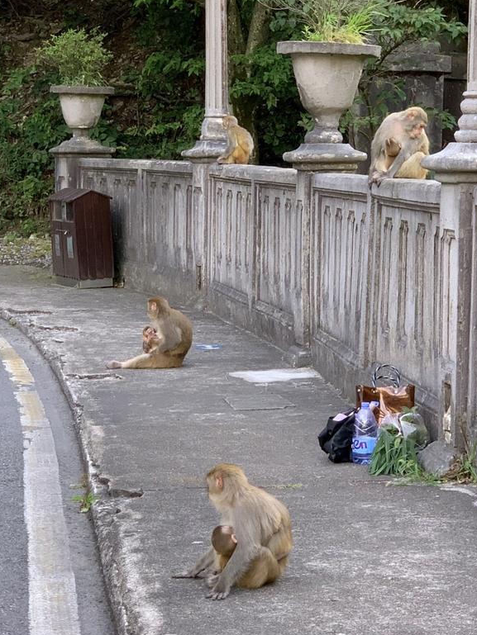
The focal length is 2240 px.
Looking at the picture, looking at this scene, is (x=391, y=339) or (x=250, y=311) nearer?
(x=391, y=339)

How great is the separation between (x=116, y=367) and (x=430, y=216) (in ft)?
16.8

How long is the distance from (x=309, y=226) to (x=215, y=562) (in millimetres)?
9121

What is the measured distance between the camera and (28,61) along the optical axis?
152 ft

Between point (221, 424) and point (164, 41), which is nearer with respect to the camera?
point (221, 424)

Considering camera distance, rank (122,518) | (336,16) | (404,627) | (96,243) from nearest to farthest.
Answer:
(404,627)
(122,518)
(336,16)
(96,243)

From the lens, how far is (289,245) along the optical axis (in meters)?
18.4

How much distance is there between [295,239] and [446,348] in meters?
6.50

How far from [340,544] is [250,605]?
4.58 ft

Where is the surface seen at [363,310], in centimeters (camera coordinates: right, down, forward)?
(81, -5, 1461)

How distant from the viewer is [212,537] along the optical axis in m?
8.01

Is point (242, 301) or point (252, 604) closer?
point (252, 604)

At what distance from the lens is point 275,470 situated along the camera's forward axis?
38.4ft

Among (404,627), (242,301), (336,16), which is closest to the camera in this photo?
(404,627)

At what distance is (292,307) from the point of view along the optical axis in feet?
59.5

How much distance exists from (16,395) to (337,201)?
8.87 feet

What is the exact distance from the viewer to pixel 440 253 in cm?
1187

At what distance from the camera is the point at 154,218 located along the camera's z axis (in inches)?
1026

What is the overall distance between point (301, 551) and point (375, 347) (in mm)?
5237

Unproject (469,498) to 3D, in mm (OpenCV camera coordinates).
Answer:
(1084, 851, 10534)

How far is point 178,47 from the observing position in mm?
40488

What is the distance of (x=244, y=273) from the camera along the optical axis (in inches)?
819

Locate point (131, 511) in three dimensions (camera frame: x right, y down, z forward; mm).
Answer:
(-490, 886, 10215)
